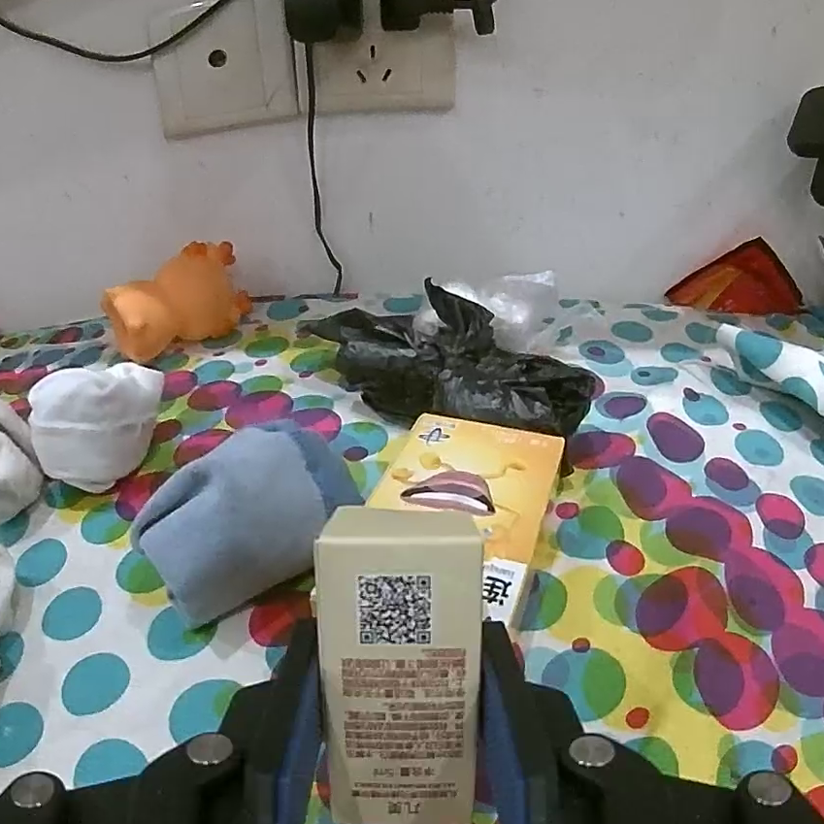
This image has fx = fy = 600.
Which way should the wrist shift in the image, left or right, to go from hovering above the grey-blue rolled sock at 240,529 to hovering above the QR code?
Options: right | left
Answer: right
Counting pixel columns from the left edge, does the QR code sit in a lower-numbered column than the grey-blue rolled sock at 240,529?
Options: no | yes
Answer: no
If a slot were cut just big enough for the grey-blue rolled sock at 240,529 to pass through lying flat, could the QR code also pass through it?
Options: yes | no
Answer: yes
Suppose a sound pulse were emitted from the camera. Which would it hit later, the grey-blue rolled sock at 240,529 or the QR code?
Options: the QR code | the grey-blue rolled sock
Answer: the grey-blue rolled sock
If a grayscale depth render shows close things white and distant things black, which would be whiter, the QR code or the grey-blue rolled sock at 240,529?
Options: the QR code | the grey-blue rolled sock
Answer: the QR code
